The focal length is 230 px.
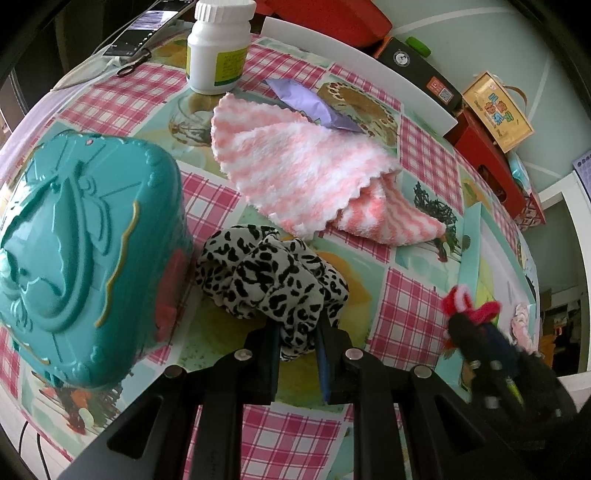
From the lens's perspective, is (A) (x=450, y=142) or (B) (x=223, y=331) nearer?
(B) (x=223, y=331)

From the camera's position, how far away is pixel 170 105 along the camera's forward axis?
155 mm

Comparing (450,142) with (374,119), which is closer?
(374,119)

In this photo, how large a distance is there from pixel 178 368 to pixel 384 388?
7.0 cm

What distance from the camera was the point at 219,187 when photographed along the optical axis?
0.146m

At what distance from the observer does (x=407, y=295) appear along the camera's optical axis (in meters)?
0.167

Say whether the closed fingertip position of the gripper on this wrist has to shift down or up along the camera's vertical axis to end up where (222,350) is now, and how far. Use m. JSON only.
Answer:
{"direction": "down", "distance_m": 0.021}

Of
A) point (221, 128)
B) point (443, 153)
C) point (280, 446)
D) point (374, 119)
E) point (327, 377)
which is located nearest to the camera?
point (327, 377)

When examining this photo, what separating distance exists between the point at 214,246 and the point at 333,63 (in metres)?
0.340

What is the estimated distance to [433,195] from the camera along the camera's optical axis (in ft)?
0.733

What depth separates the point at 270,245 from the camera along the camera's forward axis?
0.100 m

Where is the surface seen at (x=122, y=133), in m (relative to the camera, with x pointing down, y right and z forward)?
(-0.104, -0.149, 0.133)

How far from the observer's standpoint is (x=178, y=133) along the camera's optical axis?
151 mm

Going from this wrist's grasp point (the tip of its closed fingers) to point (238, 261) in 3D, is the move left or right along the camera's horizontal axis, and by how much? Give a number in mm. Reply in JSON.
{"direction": "left", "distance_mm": 25}

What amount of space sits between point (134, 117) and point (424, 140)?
360 millimetres

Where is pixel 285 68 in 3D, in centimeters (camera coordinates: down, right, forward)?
(-23.4, -1.2, 21.6)

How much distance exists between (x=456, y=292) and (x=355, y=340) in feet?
0.250

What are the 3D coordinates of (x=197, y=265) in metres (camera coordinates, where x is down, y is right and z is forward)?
(0.006, -0.048, 0.106)

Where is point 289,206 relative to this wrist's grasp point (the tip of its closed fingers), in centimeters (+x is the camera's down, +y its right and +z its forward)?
(-6.6, -0.3, 2.1)

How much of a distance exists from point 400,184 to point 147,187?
0.224m

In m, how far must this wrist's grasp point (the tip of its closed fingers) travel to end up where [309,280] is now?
0.037

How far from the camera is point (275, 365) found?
0.246 ft

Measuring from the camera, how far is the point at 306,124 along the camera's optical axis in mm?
153

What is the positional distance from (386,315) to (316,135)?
143mm

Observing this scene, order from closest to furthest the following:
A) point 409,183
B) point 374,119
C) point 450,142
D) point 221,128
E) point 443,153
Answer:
point 221,128 → point 409,183 → point 374,119 → point 443,153 → point 450,142

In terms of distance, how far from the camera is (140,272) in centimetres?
4.7

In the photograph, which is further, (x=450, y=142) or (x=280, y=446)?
(x=450, y=142)
